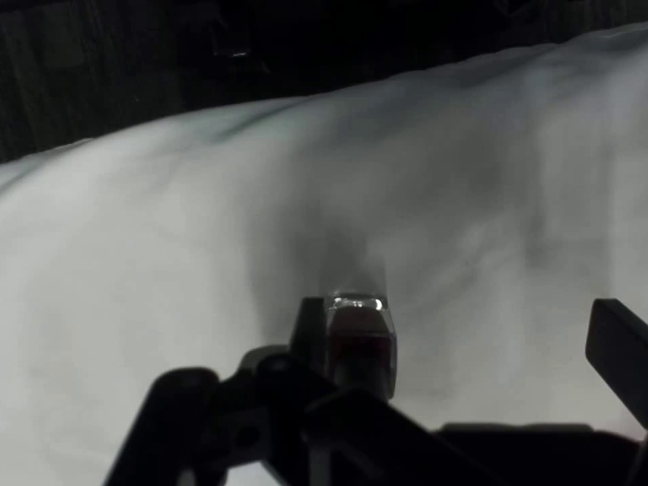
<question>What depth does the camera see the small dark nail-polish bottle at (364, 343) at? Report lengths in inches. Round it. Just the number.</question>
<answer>7</answer>
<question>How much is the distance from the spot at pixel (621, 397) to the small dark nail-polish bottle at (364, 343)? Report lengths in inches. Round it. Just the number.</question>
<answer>3</answer>
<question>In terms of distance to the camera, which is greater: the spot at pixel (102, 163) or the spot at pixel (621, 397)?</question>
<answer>spot at pixel (102, 163)</answer>
